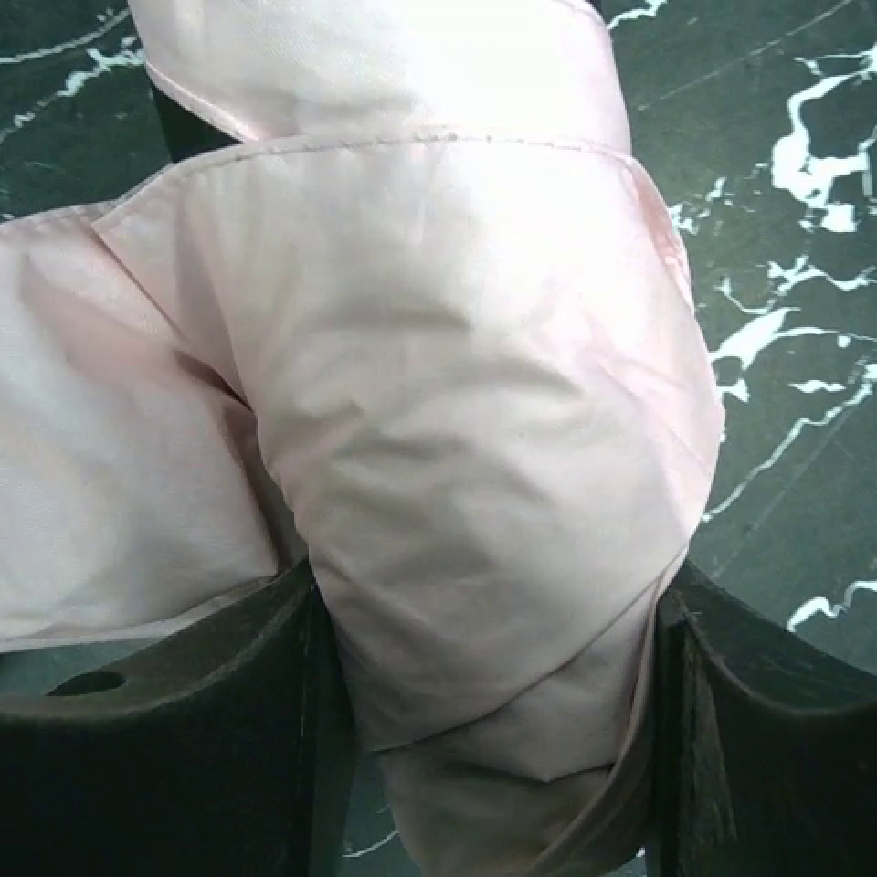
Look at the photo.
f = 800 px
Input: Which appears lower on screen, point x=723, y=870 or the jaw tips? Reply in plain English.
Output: In the shot, point x=723, y=870 appears lower than the jaw tips.
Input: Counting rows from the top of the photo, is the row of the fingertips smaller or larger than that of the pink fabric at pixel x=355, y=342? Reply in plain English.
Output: The row number is larger for the fingertips.
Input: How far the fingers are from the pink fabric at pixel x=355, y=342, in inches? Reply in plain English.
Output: The pink fabric sits 3 inches from the gripper's fingertips.
